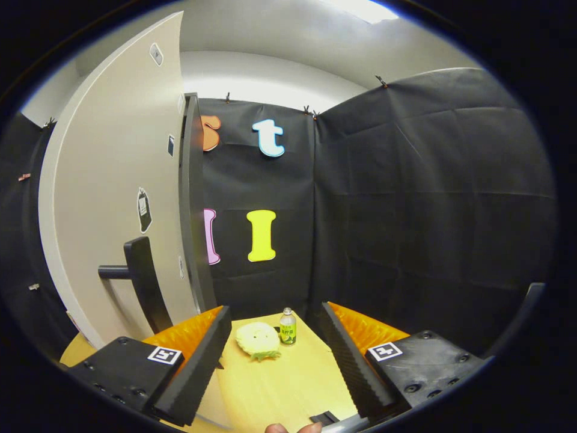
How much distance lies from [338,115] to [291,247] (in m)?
0.93

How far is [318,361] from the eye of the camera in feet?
1.62

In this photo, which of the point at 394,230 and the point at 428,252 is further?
the point at 394,230

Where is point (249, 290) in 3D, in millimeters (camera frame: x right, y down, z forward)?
(-215, 481, 1026)

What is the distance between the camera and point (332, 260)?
1069mm

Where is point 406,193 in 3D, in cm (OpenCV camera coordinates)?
(46.8, -10.7, 68.2)

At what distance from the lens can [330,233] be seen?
3.552 feet

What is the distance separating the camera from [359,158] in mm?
883

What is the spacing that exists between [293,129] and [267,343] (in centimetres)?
123.9

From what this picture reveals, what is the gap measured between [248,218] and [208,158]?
0.41 meters

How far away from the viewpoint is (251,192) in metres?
1.00

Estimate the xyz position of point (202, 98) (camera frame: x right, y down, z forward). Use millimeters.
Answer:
(-468, -778, 854)

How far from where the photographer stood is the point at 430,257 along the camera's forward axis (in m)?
0.58

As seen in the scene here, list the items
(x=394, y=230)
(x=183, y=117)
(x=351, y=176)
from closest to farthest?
(x=183, y=117) < (x=394, y=230) < (x=351, y=176)

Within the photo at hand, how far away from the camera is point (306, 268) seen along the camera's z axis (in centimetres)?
115.5

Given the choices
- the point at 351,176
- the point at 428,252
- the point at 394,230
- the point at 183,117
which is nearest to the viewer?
the point at 183,117

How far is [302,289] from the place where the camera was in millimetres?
1152

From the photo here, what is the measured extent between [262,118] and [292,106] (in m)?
0.27

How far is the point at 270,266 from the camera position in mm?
1068

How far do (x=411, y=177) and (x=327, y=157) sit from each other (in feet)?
1.79

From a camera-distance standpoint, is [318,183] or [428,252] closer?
[428,252]

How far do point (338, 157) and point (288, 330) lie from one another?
3.187ft
